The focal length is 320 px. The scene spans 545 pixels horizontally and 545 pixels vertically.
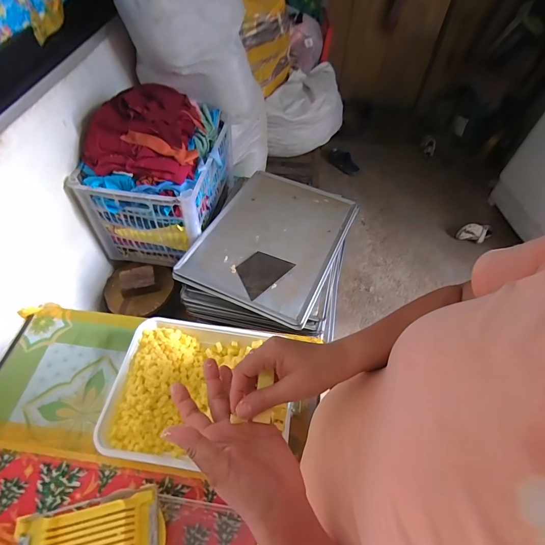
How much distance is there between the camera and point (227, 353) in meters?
0.607

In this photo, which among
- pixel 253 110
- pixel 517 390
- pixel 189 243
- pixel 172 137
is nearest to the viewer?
pixel 517 390

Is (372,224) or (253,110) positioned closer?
(253,110)

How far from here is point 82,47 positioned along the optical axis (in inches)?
28.12

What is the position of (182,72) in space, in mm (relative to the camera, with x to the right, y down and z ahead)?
(-234, -518, 826)

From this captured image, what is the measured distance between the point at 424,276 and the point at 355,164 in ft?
3.119

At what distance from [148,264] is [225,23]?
0.661 meters

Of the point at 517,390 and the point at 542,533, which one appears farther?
the point at 517,390

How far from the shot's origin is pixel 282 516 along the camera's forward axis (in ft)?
0.860

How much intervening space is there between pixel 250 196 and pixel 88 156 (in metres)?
0.407

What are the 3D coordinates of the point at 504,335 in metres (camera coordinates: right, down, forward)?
(0.163, 0.044, 0.224)

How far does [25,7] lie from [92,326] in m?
0.623

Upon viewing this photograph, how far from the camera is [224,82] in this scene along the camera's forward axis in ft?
2.882

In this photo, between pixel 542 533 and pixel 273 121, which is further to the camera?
pixel 273 121

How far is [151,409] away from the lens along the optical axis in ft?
1.703

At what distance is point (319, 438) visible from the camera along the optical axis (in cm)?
34.4

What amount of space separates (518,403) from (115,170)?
2.536 ft

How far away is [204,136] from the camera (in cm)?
83.3

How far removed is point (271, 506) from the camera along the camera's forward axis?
26.3 cm

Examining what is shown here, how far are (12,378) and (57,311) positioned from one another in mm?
139

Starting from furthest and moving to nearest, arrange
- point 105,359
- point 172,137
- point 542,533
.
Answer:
point 172,137
point 105,359
point 542,533

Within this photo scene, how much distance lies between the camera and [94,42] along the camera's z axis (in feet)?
2.435

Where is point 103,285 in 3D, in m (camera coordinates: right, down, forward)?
(-0.487, 0.037, 0.917)
